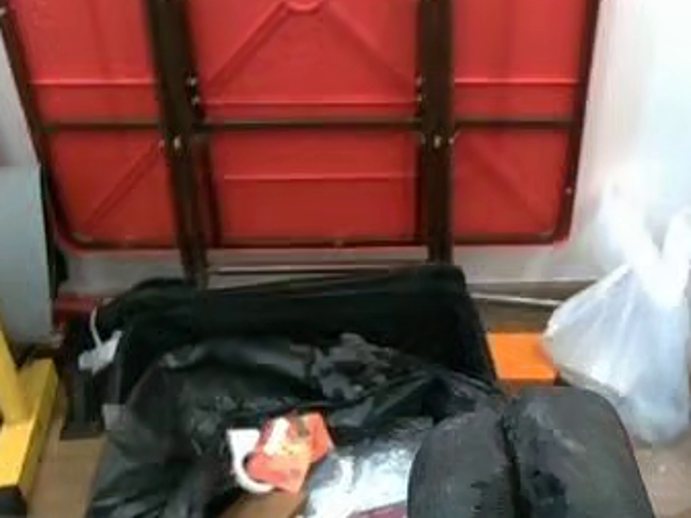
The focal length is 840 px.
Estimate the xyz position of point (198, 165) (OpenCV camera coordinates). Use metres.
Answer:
(-0.220, -0.144, 1.342)

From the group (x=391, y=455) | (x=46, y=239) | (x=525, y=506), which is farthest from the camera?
(x=46, y=239)

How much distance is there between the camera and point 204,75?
129.3 cm

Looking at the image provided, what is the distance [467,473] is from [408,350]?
1119 millimetres

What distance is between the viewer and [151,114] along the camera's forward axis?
4.379 feet

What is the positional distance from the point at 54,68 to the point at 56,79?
0.052 ft

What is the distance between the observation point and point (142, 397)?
1060mm

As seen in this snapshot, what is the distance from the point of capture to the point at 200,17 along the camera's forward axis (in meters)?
1.25

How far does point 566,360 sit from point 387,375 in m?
0.39

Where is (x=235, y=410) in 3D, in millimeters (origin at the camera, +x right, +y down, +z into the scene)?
(-142, 203, 1139)

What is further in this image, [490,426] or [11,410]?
[11,410]

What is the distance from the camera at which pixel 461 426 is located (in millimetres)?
94

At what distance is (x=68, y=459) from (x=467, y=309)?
26.35 inches

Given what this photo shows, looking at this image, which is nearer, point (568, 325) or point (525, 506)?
point (525, 506)

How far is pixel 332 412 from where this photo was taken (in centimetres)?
108.7

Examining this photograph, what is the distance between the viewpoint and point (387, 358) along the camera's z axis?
113.5cm

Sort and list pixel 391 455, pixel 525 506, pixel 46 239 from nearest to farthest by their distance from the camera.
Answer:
1. pixel 525 506
2. pixel 391 455
3. pixel 46 239

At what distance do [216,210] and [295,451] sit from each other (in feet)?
1.59

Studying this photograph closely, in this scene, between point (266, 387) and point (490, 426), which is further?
point (266, 387)

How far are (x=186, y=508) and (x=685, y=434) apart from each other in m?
0.79

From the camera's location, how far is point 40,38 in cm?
128.1

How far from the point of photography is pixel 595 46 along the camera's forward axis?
131.1 centimetres

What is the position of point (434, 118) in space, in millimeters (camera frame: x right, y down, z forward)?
(140, -214, 1266)
